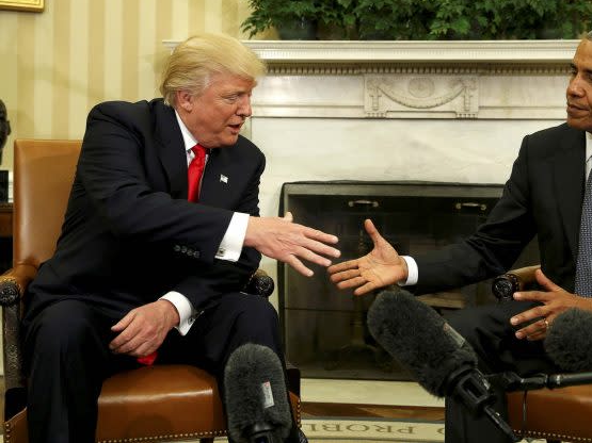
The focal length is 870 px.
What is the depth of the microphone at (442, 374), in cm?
120.3
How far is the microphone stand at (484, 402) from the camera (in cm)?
107.4
